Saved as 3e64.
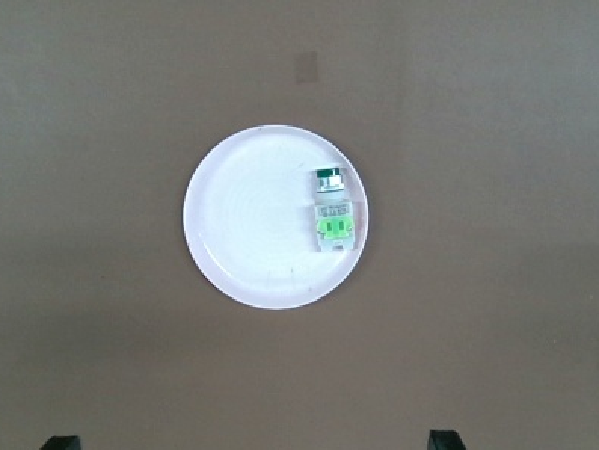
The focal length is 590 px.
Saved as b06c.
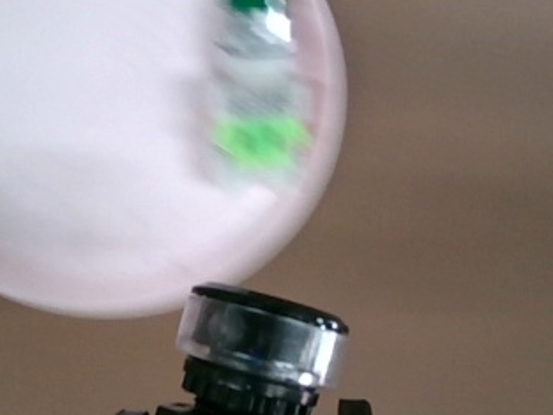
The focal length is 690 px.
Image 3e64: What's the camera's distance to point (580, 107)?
Looking through the camera, point (580, 107) is about 58.6 cm away.

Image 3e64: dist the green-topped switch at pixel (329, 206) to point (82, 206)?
The segment joining the green-topped switch at pixel (329, 206) and point (82, 206) has a length of 25.5 cm.

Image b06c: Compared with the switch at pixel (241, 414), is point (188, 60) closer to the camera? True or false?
false

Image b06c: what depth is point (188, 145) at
The estimated depth of point (188, 145) from the camera is 29.5 cm.

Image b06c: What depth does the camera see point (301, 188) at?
The distance from the camera to point (301, 188) is 30.9 cm.

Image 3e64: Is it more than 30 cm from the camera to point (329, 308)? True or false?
true

